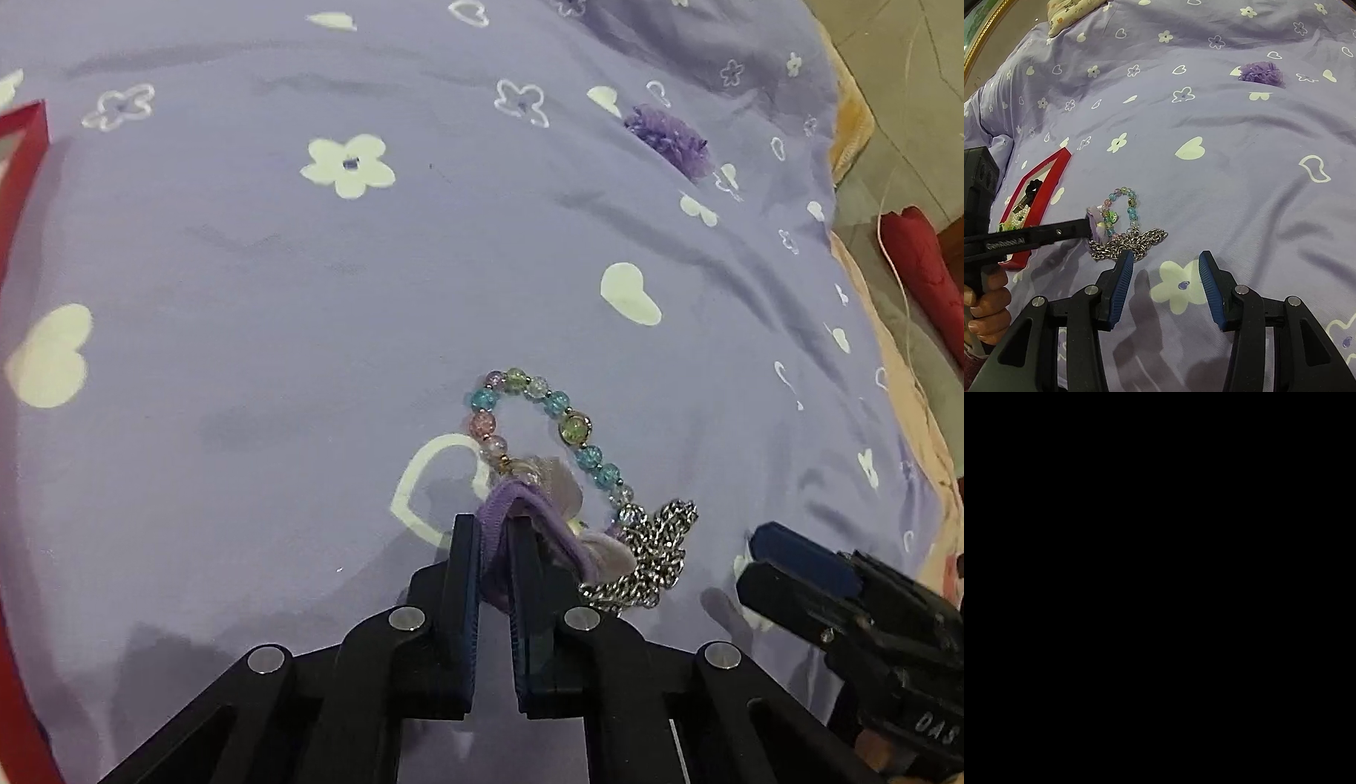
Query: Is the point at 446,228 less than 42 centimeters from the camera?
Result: Yes.
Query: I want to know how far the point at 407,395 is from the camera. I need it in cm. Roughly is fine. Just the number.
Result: 14
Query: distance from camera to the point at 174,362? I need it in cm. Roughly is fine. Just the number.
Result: 12
